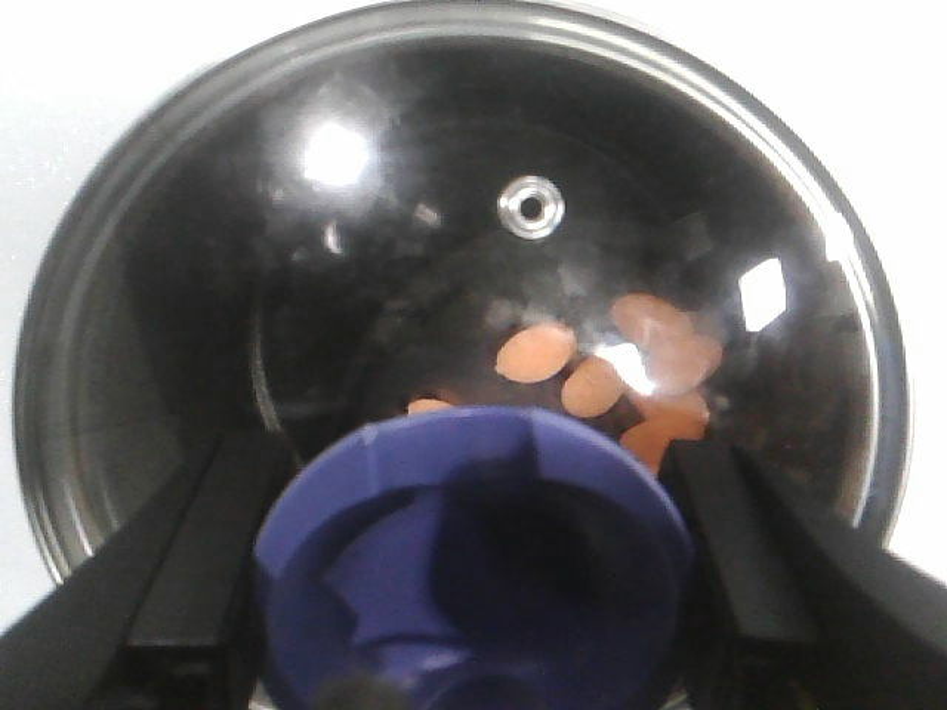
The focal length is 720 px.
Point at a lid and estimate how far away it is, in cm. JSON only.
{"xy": [320, 244], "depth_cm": 22.9}
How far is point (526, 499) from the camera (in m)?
0.104
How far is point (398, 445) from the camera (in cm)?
9.6
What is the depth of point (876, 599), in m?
0.072
